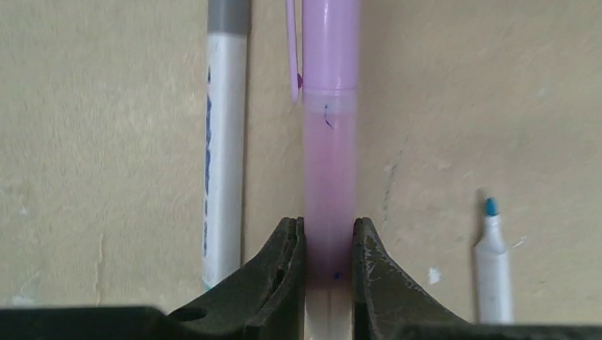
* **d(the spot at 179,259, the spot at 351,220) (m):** 0.079
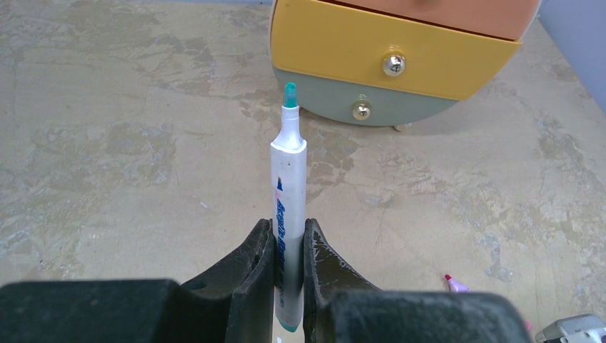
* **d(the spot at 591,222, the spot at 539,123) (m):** 0.167
